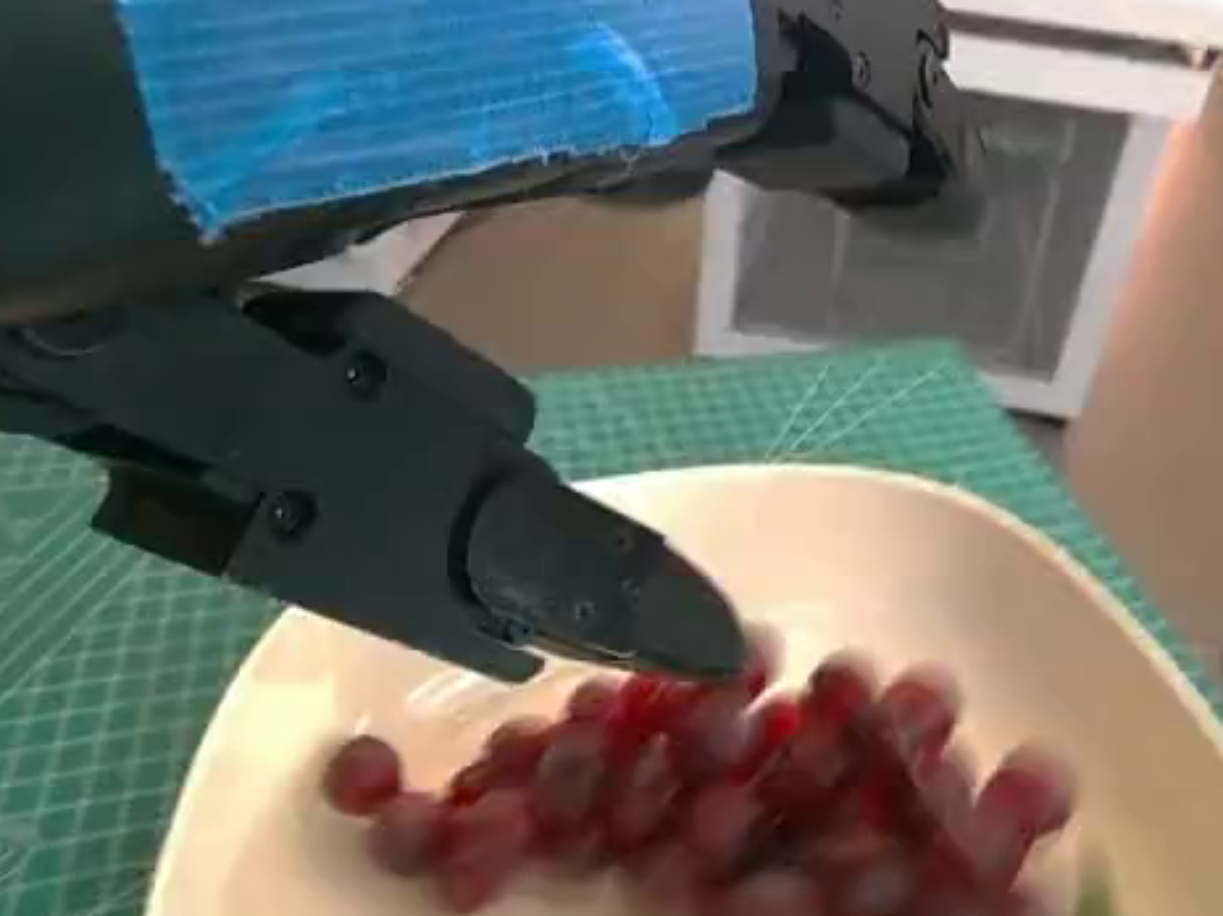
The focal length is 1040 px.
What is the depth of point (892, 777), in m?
0.220
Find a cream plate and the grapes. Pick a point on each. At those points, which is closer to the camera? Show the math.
Cream plate: at (1163, 696), depth ≈ 26.0 cm
Grapes: at (716, 798), depth ≈ 22.0 cm
Compare the depths: 22.0 < 26.0
Answer: grapes
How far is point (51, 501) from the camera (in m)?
0.351
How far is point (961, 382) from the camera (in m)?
0.456
